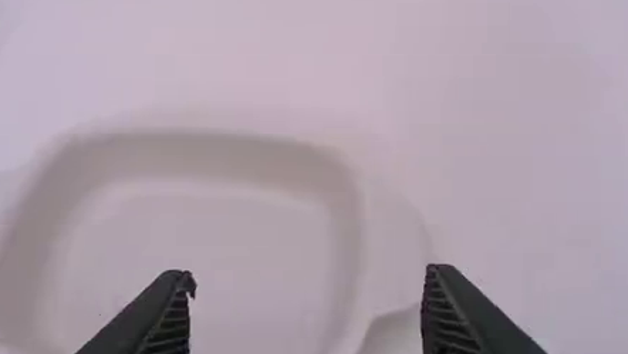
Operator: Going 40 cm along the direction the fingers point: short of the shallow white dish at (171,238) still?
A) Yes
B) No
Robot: B
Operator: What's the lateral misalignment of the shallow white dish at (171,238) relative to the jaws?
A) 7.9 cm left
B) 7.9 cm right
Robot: A
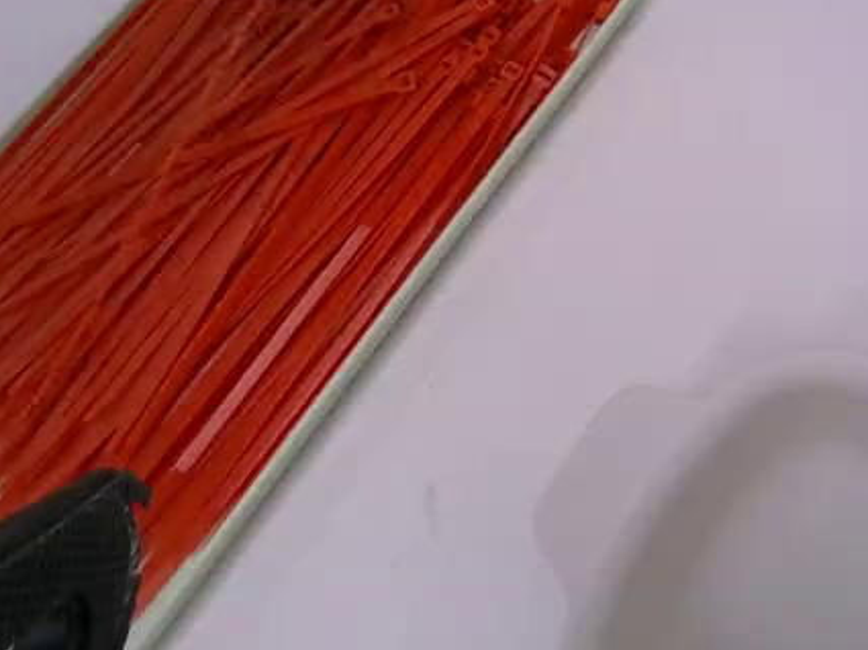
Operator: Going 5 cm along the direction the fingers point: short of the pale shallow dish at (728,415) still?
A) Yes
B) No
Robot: A
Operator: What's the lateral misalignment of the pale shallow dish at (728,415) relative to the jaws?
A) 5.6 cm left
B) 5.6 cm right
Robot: B
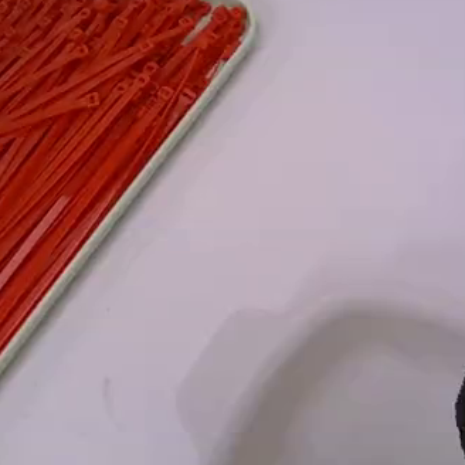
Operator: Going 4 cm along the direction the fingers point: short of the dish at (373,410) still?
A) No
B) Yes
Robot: B
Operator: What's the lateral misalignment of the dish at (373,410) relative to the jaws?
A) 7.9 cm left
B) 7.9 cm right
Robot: B
